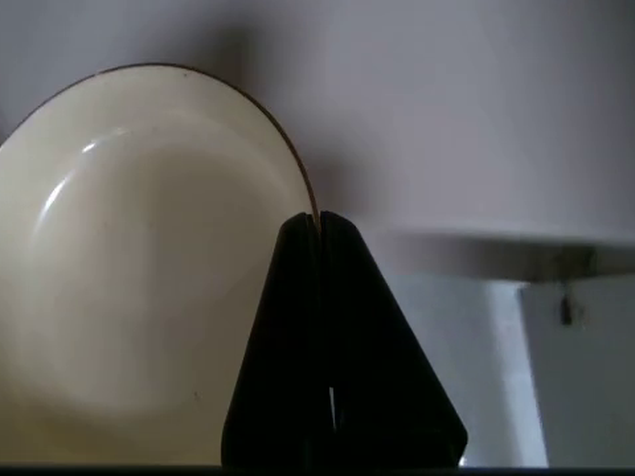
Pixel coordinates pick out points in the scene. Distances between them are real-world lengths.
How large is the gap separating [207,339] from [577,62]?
23.9 centimetres

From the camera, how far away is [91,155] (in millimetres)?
170

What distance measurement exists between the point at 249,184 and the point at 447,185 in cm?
12.5

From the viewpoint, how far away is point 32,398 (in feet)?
0.517

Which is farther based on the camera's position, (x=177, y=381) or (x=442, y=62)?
(x=442, y=62)

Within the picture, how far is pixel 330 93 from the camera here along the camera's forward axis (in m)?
0.256

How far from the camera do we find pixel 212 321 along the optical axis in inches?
6.31

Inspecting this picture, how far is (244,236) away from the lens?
16.1cm

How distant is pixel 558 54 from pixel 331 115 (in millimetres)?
127

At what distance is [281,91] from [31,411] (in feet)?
0.675

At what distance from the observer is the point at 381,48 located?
0.837 ft

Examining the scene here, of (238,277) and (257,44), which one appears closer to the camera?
(238,277)

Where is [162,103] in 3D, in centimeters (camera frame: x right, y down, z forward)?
(-6.0, -5.1, 16.1)

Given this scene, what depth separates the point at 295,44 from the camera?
262 mm

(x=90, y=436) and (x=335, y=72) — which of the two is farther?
(x=335, y=72)

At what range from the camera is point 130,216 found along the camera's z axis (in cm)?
16.7

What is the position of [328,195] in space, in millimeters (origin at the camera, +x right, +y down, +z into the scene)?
(6, -25, 250)

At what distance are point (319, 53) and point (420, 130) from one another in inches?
3.02

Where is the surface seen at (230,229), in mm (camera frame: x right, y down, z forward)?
(-33, -3, 162)

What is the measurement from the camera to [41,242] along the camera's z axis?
0.169 metres

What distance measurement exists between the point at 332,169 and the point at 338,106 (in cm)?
3.8
